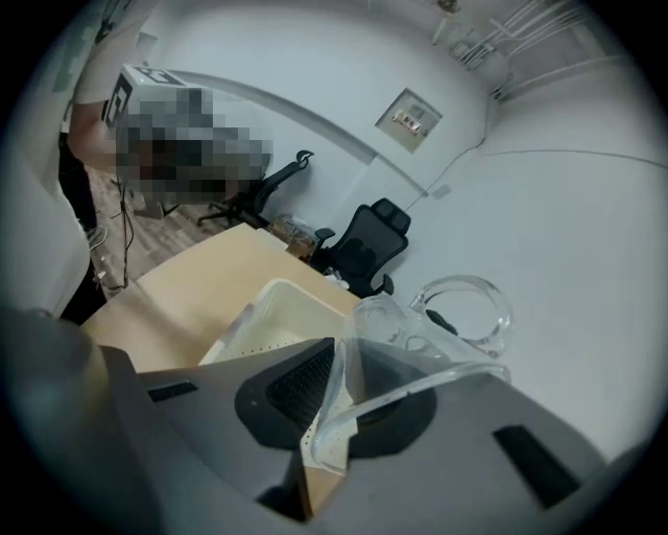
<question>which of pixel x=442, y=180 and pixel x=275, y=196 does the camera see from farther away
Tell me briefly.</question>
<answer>Checking pixel x=442, y=180 against pixel x=275, y=196, the farther from the camera turns out to be pixel x=275, y=196.</answer>
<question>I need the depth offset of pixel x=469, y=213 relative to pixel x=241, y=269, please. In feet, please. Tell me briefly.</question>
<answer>Pixel x=469, y=213 sits deeper in the scene than pixel x=241, y=269, by 1.2 ft.</answer>
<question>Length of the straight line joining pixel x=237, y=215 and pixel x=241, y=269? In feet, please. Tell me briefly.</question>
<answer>distance from pixel x=237, y=215 to pixel x=241, y=269 is roughly 4.7 ft</answer>
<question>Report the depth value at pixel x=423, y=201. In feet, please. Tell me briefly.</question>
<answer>Pixel x=423, y=201 appears at a camera distance of 4.7 ft.</answer>
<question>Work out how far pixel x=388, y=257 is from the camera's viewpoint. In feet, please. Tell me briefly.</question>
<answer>From the viewpoint of this photo, pixel x=388, y=257 is 4.4 ft away.</answer>
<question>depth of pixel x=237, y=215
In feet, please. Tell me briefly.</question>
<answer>From where the picture was taken, pixel x=237, y=215 is about 5.3 ft away.</answer>
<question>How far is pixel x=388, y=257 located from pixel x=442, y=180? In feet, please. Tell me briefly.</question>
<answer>Between pixel x=388, y=257 and pixel x=442, y=180, the distance is 3.2 ft.</answer>
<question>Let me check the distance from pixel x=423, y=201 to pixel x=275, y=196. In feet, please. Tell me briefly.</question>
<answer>Taking depth into account, pixel x=423, y=201 and pixel x=275, y=196 are 5.5 ft apart.</answer>
